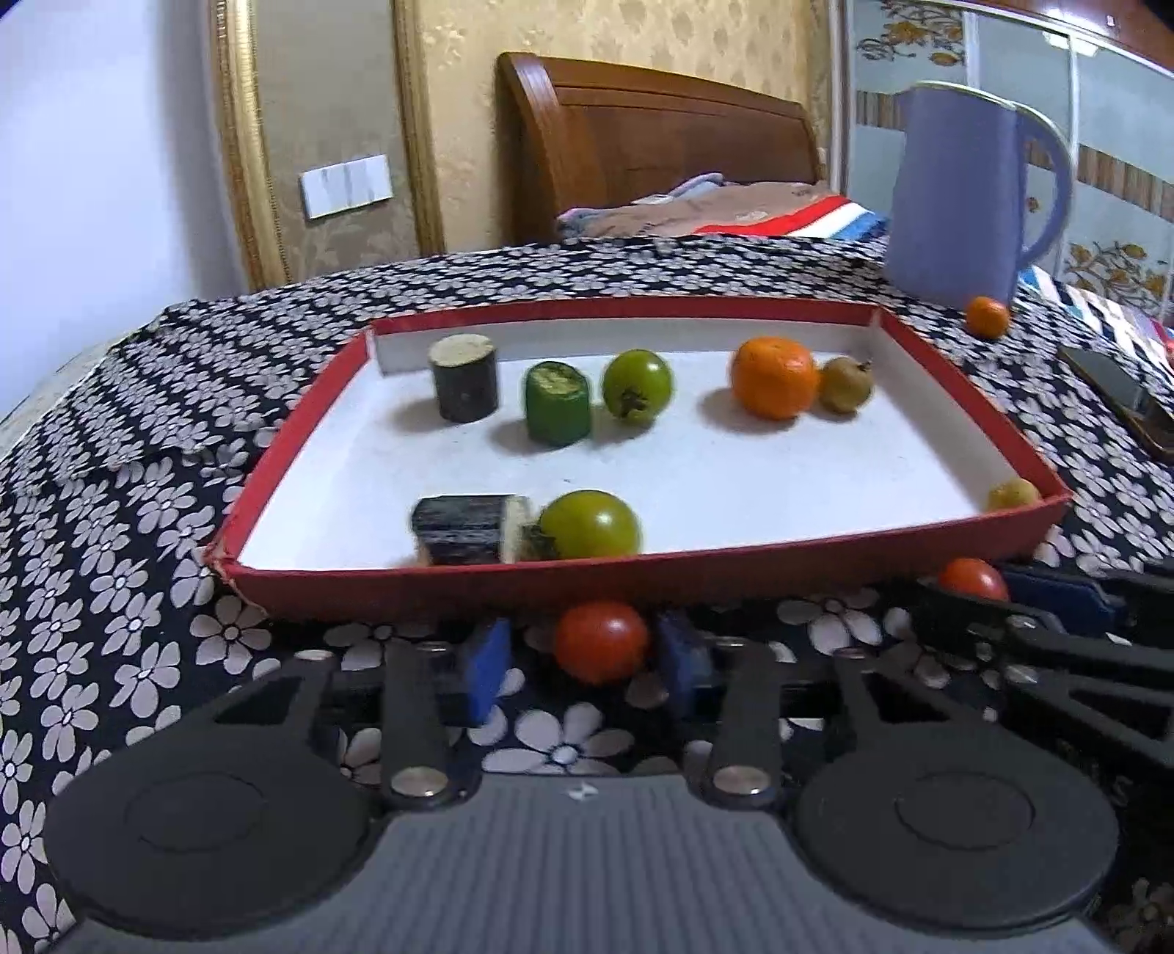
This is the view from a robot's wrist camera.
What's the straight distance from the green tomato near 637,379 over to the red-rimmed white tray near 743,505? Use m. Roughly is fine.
I'd say 0.07 m.
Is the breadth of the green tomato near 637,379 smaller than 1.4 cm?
no
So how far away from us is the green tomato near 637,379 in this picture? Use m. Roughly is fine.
Close to 0.24 m.
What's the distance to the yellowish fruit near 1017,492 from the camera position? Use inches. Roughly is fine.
The yellowish fruit near 1017,492 sits about 7 in away.
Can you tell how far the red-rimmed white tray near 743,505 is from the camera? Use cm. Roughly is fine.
Depth: 21 cm.
